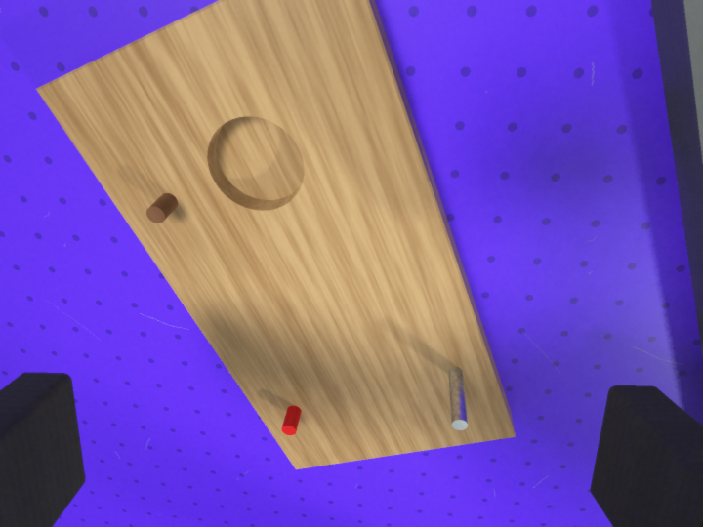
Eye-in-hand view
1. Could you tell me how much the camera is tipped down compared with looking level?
57 deg
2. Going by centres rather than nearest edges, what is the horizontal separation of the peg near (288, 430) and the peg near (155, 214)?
8.0 centimetres
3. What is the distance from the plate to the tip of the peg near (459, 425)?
1.9 centimetres
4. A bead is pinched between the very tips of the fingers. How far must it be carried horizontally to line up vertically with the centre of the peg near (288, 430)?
5.3 centimetres
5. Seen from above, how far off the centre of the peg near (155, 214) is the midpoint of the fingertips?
5.7 centimetres
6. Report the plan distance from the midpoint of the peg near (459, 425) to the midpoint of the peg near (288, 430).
5.5 centimetres
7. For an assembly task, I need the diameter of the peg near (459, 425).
0.4 centimetres
